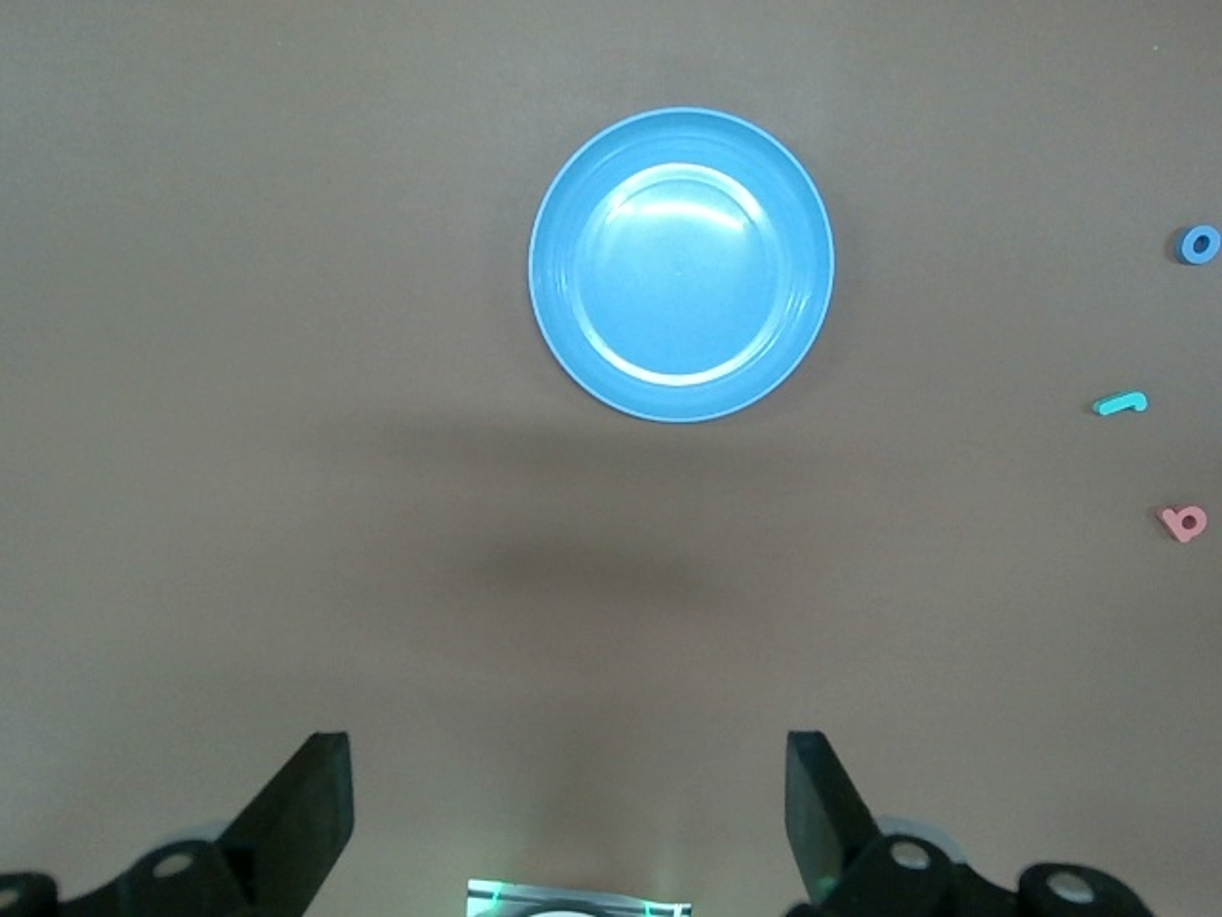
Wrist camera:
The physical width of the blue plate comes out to eight inches.
